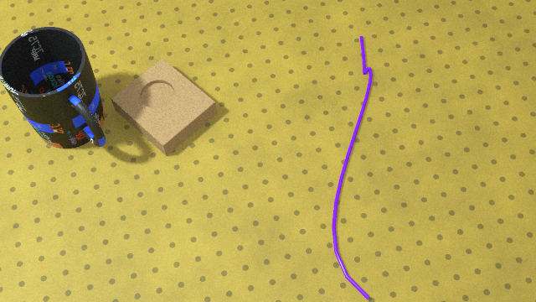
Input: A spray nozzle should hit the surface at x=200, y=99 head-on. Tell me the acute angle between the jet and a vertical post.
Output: 0 degrees
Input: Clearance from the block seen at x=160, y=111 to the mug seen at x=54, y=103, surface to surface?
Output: 1.0 centimeters
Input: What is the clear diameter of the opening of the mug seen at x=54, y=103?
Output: 7.9 centimeters
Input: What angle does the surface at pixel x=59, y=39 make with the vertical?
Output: 1 degree
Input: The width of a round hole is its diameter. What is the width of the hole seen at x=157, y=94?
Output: 3.7 centimeters
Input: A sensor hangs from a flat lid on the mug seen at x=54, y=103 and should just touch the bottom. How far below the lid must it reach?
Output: 10.3 centimeters
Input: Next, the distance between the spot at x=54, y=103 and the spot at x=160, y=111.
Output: 11.6 centimeters
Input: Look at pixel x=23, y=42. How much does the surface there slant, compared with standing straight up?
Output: 2 degrees
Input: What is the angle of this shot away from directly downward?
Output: 30 degrees
